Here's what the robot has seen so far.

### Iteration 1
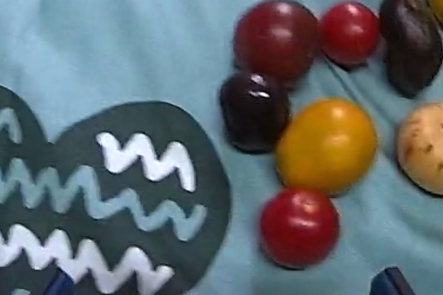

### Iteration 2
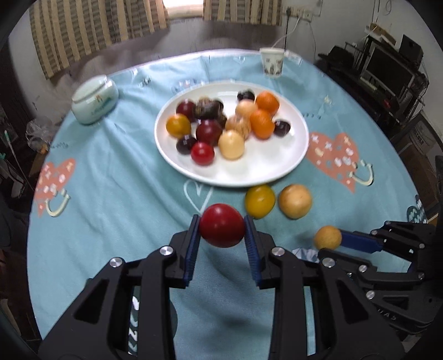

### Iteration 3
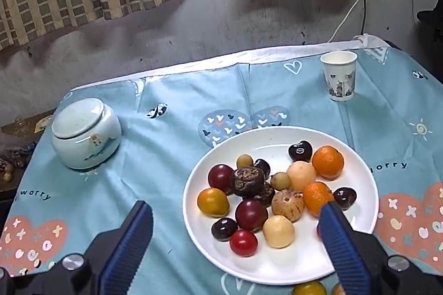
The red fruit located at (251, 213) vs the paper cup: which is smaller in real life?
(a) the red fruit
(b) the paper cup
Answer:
a
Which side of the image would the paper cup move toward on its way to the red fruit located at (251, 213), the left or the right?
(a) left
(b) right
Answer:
a
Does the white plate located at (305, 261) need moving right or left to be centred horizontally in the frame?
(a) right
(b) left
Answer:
b
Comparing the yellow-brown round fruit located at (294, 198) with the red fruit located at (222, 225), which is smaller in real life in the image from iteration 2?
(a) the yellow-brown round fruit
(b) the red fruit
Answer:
b
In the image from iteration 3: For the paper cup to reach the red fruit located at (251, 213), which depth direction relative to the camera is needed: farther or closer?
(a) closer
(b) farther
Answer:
a
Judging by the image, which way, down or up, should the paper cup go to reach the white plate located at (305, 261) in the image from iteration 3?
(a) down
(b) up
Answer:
a
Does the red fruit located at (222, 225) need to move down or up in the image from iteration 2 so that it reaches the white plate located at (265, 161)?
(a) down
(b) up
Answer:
b
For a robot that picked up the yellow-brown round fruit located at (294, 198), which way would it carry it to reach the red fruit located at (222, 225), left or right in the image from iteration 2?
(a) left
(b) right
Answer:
a
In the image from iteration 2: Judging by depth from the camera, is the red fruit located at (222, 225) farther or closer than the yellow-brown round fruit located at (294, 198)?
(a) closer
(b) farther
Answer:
a
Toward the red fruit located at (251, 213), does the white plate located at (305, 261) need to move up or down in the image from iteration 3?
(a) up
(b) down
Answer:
a
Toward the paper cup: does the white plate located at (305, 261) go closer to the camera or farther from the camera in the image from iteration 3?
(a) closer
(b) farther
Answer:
b
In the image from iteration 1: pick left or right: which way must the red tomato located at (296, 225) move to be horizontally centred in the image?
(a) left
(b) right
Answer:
a
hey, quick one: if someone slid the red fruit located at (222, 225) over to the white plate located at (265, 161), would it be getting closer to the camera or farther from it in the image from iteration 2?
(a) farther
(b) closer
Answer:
a
